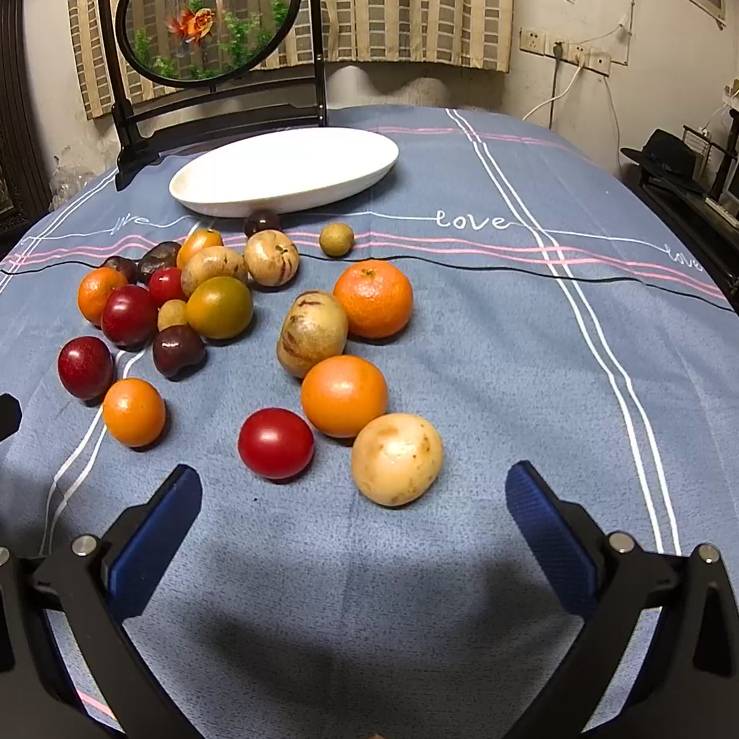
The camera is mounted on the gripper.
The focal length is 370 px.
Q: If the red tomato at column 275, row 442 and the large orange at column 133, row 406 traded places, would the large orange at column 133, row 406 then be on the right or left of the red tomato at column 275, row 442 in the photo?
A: right
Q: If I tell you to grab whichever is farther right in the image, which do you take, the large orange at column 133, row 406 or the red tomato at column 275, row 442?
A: the red tomato
